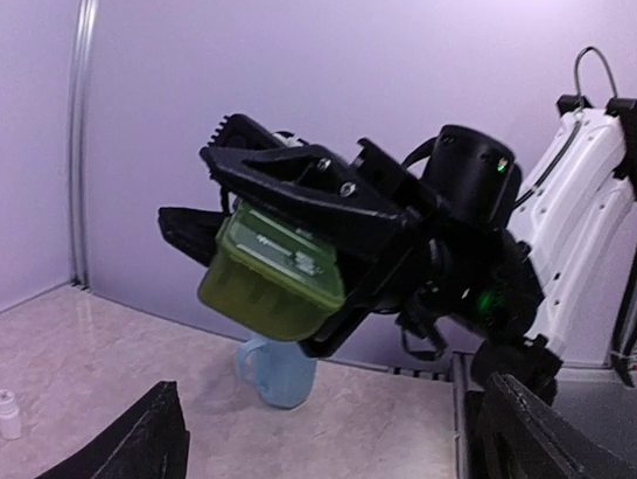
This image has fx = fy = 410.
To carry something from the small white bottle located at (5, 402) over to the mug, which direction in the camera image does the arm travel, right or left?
right
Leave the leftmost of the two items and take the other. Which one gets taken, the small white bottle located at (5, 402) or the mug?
the mug
